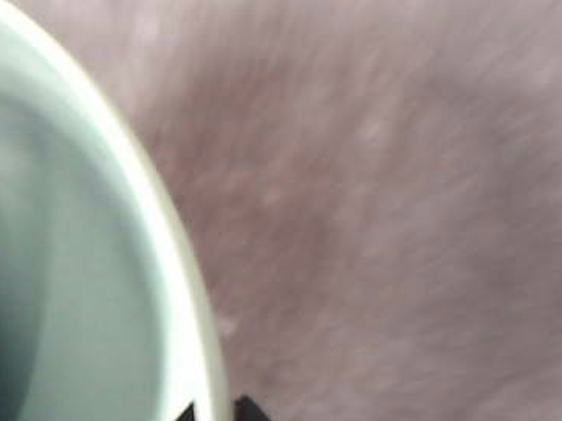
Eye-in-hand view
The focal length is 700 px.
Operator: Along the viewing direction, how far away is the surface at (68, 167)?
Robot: 0.151 m.
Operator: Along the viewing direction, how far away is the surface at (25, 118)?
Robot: 0.155 m.
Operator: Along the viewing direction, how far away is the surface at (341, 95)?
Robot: 0.266 m.
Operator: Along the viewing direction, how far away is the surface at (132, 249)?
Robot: 0.144 m.
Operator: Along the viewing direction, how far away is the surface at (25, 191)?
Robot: 0.158 m.
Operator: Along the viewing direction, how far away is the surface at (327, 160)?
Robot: 0.259 m.
